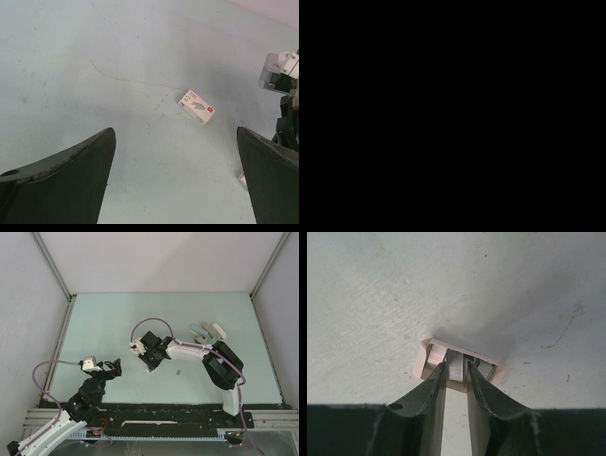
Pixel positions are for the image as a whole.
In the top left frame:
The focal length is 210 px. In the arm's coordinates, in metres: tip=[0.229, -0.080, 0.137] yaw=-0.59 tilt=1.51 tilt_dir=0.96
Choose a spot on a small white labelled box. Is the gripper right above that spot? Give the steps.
Small white labelled box: at (195, 107)
Where the gripper would land: (135, 183)
Gap right in the picture ≈ 0.076 m
Gap up in the picture ≈ 0.120 m
Picture right, in the arm's axes = (cos(yaw), sin(yaw)) = (cos(-0.59), sin(-0.59)) = (0.831, -0.556)
Picture up, in the arm's axes = (-sin(yaw), cos(yaw)) = (0.556, 0.831)
Move = gap right × picture right + gap up × picture up = 0.076 × (0.831, -0.556) + 0.120 × (0.556, 0.831) = (0.130, 0.057) m
Target = tip + move = (0.229, -0.080) + (0.130, 0.057) = (0.359, -0.023) m
Length of the move = √(0.130² + 0.057²) = 0.142 m
Lined up (within 0.02 m)? 0.142 ≥ 0.02, so no
